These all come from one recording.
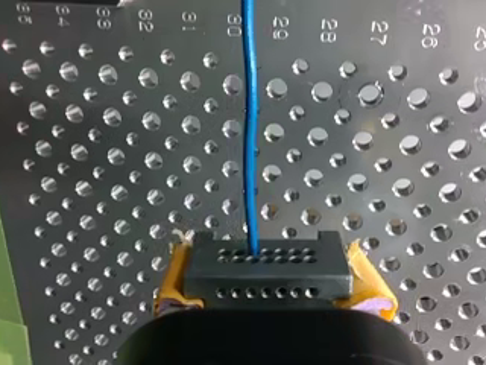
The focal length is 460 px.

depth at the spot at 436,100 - 7.4 inches.
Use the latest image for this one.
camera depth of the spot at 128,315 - 10.7 inches.
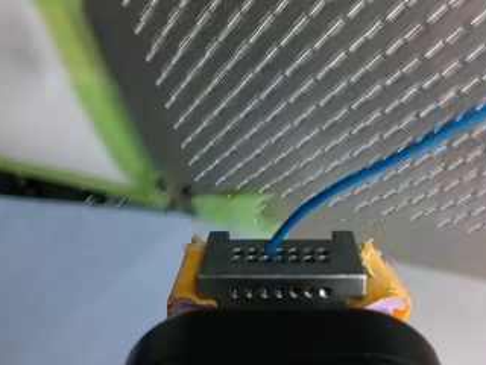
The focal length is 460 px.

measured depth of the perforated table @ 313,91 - 11.2 inches.
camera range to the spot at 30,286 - 24.3 inches.
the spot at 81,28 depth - 12.8 inches.
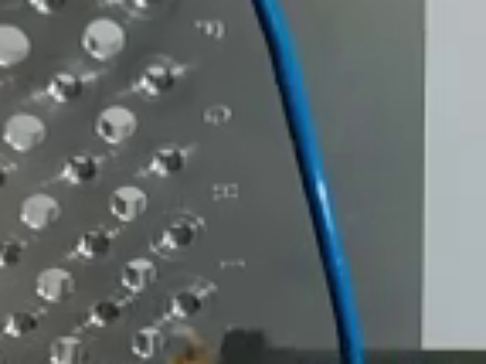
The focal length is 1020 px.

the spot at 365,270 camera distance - 10.3 inches.
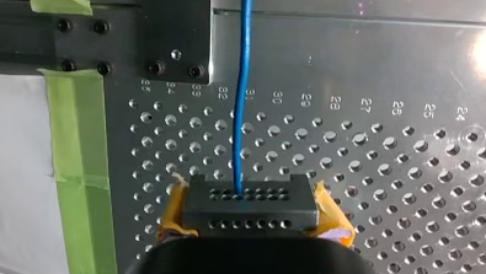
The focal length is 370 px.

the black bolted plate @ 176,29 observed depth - 10.2 inches.
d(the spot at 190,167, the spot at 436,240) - 7.5 inches.
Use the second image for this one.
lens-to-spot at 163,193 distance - 17.5 inches.
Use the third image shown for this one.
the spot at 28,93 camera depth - 9.2 inches.
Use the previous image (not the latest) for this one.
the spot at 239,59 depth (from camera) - 9.3 inches.
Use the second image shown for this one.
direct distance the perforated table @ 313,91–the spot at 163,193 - 8.3 inches.
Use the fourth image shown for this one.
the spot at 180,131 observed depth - 11.2 inches.
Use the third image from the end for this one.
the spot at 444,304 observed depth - 15.8 inches.
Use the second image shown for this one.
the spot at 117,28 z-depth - 12.2 inches.
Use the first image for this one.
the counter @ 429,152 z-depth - 7.8 inches.
